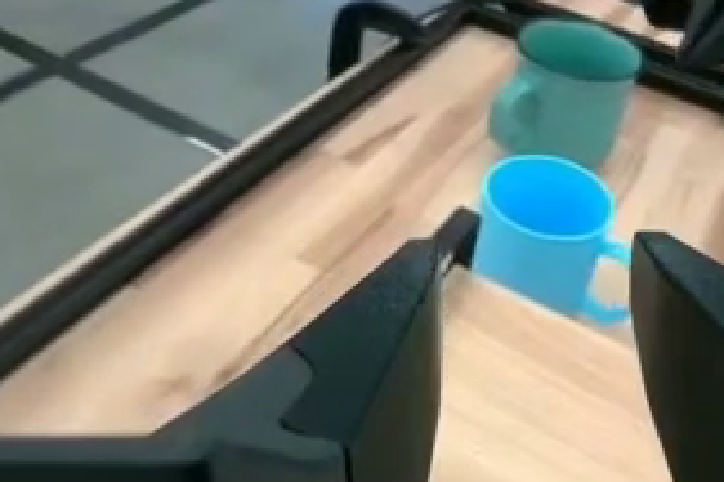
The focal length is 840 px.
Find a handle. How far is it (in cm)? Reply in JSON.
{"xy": [611, 248], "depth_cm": 53.4}
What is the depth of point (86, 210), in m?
1.814
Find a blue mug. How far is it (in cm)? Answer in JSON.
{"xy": [547, 199], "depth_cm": 57.7}
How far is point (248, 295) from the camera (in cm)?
55.4
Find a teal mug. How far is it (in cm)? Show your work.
Pixel: (565, 96)
Edges: (516, 75), (625, 114)
Size in pixels = sqrt((625 - 516)**2 + (114 - 75)**2) = 116 px
Physical size ~ 10.1 cm
Depth = focal length * physical size / size in pixels = 840 * 10.1 / 116 = 73.1 cm
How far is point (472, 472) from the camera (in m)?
0.301
